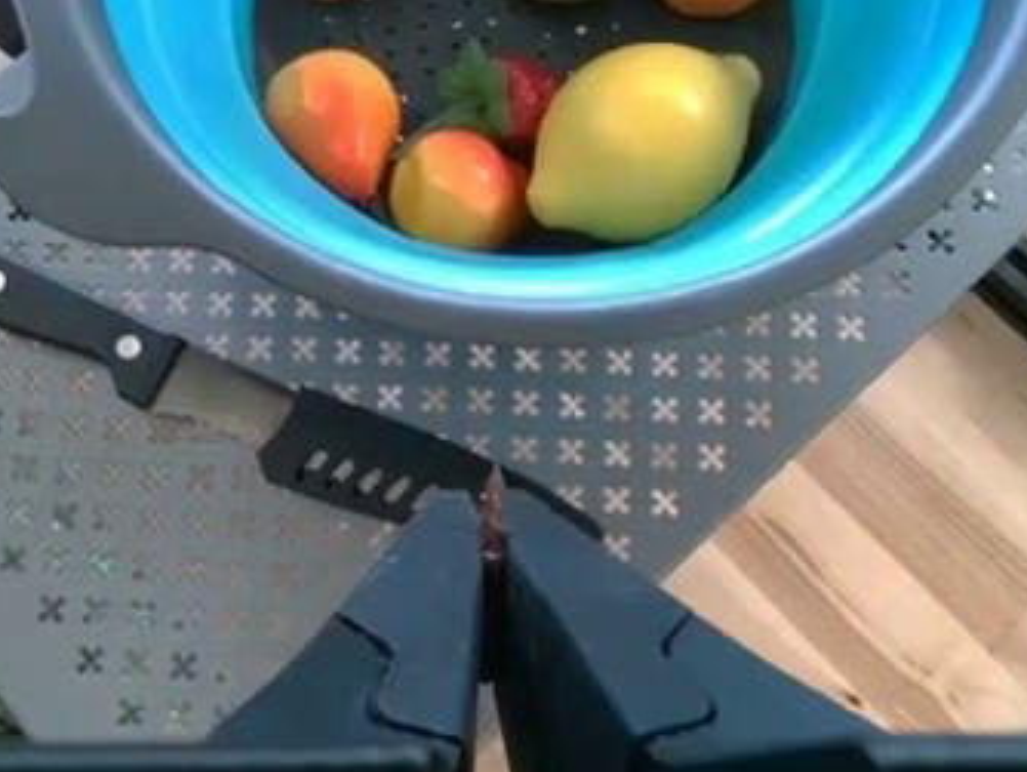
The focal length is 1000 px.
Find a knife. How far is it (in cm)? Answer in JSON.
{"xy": [355, 459], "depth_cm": 23.8}
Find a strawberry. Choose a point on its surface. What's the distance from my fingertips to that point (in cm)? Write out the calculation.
Where the fingertips would meet: at (494, 521), depth ≈ 10.9 cm
Strawberry: at (496, 90), depth ≈ 23.3 cm
Forward = object depth - fingertip depth = 23.3 - 10.9 = 12.4 cm
Right of the fingertips ≈ 1.3 cm
Down from the fingertips ≈ -8.0 cm
Total distance = √(forward² + right² + down²) = √(12.4² + 1.3² + (-8.0)²) = 14.8 cm
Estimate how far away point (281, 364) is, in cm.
24.8
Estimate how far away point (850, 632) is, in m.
0.355
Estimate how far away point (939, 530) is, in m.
0.361
